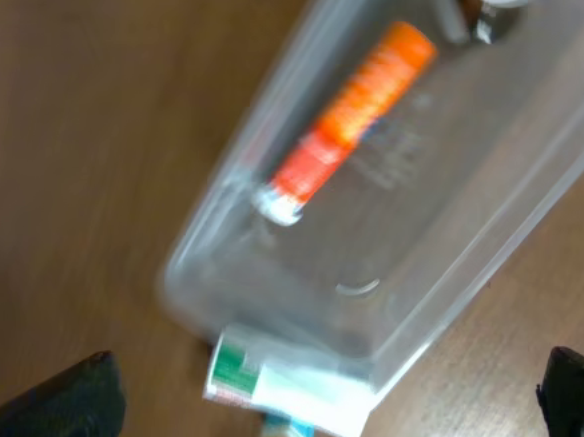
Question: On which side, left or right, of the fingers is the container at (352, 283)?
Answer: It's right for the container at (352, 283).

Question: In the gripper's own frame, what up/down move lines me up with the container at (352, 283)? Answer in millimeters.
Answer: It's 112 millimeters down.

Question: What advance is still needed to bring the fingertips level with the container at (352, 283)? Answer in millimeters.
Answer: Roughly 198 millimeters.

